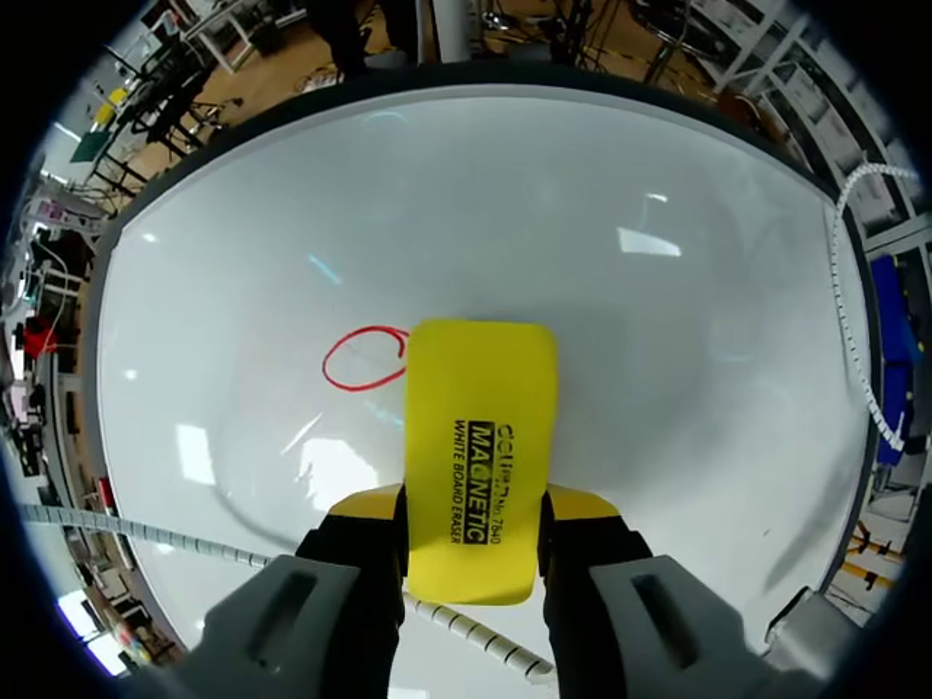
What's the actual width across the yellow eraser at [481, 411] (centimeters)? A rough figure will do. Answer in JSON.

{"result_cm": 4}

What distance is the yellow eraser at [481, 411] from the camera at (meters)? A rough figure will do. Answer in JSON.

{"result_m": 0.09}

